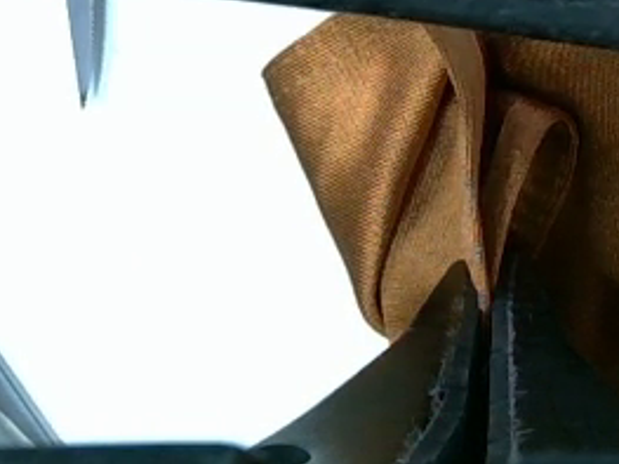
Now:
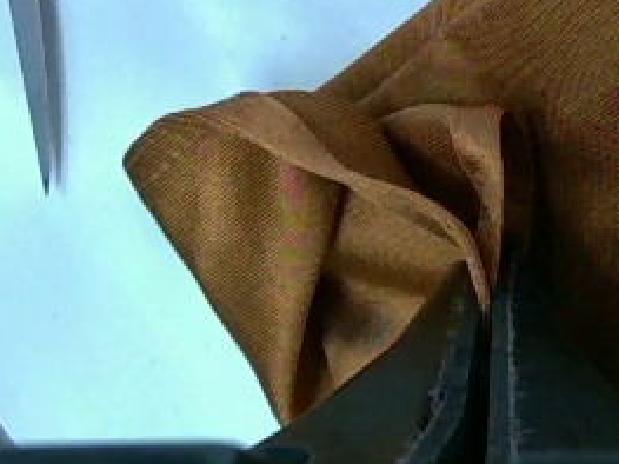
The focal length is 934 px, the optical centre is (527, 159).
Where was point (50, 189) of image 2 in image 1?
[88, 101]
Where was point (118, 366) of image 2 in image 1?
[163, 298]
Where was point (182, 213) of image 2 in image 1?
[316, 123]
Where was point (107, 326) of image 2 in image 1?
[152, 253]
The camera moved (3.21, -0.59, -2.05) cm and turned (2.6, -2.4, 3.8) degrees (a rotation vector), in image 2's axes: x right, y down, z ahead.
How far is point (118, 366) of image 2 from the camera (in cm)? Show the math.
Match in image 1: (163, 298)
Lens distortion: small
With the camera's turn undone = (163, 298) rotated by (-2.6, 2.4, -3.8) degrees = (216, 362)
Shift in x = 216 - 118 = 98 px
Pixels from centre = 216 - 527 = -311 px
Depth = (focal length * move right - pixels from centre * move ahead) / shift = (934 * 3.21 - (-311) * (-2.05)) / 98 = (2998.14 - 637.55) / 98 = 2360.59 / 98 = 24.1 cm
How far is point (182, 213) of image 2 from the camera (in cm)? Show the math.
Match in image 1: (316, 123)
Lens distortion: small
With the camera's turn undone = (316, 123) rotated by (-2.6, 2.4, -3.8) degrees = (356, 178)
Shift in x = 356 - 182 = 174 px
Pixels from centre = 356 - 527 = -171 px
Depth = (focal length * move right - pixels from centre * move ahead) / shift = (934 * 3.21 - (-171) * (-2.05)) / 174 = (2998.14 - 350.55) / 174 = 2647.59 / 174 = 15.2 cm
